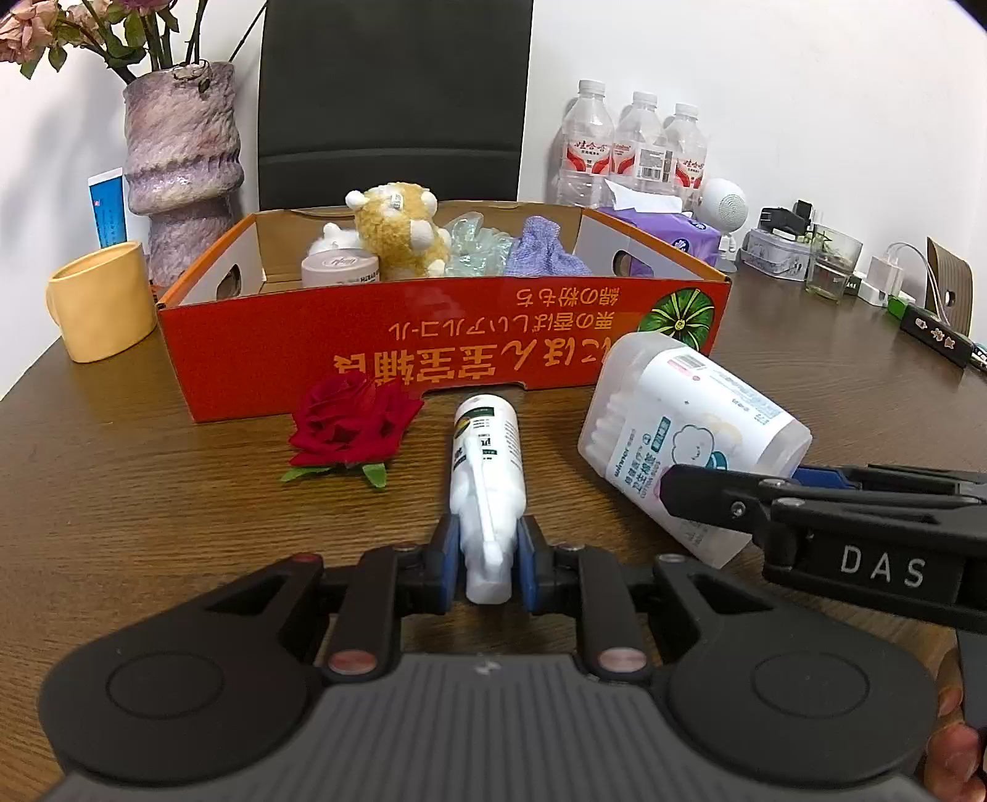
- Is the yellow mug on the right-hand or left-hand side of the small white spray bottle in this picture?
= left
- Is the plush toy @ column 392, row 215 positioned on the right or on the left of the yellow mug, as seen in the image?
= right
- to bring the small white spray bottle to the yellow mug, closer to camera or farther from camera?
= farther
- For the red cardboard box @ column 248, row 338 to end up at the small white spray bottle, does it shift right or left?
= right
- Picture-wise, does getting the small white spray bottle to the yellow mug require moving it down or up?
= up
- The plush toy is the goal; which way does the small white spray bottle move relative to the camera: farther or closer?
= farther
